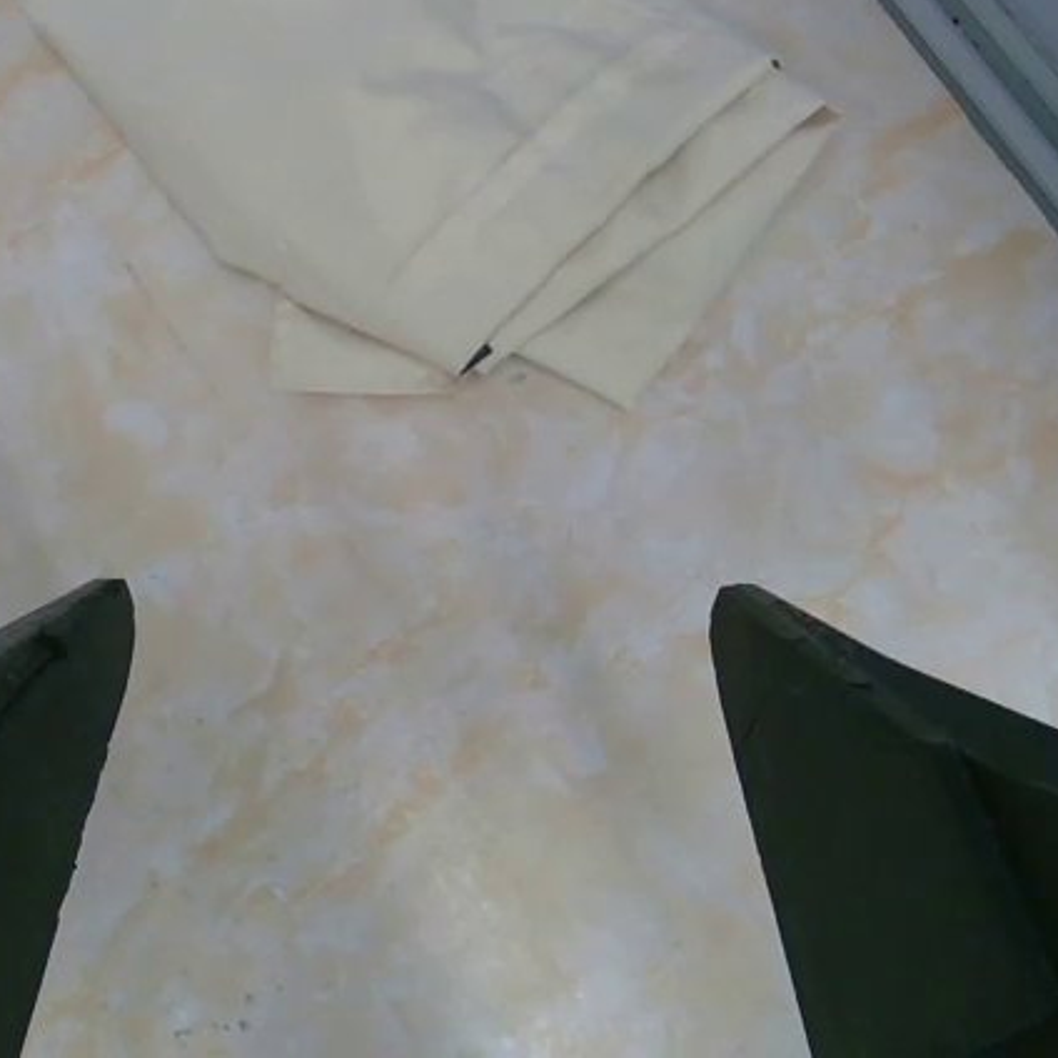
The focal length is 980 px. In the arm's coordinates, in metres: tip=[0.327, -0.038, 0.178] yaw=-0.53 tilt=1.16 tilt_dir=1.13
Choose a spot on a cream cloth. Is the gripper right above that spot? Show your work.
Cream cloth: at (432, 111)
Going straight down, the gripper lands at: (534, 673)
Offset right in the picture ≈ -0.023 m
Offset up in the picture ≈ 0.170 m
Picture right, in the arm's axes = (cos(yaw), sin(yaw)) = (cos(-0.53), sin(-0.53)) = (0.863, -0.506)
Picture up, in the arm's axes = (-sin(yaw), cos(yaw)) = (0.506, 0.863)
Move = offset right × picture right + offset up × picture up = -0.023 × (0.863, -0.506) + 0.170 × (0.506, 0.863) = (0.066, 0.158) m
Target = tip + move = (0.327, -0.038) + (0.066, 0.158) = (0.393, 0.120) m
Distance to move = √(0.066² + 0.158²) = 0.171 m
Lined up (within 0.02 m)? 0.171 ≥ 0.02, so no
